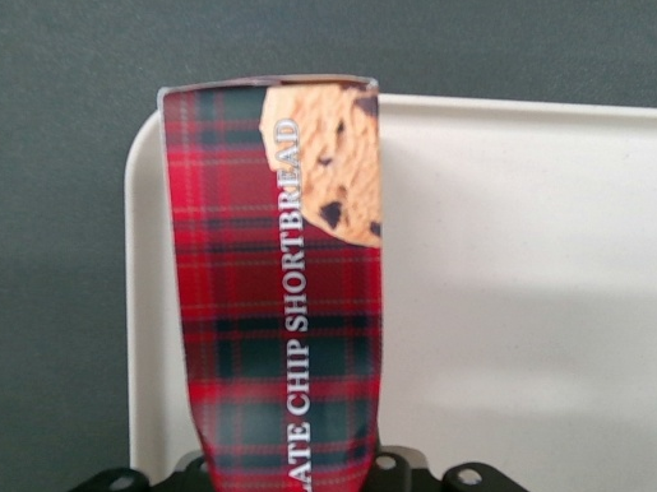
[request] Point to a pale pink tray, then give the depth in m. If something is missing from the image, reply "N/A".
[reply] (542, 330), 0.192 meters
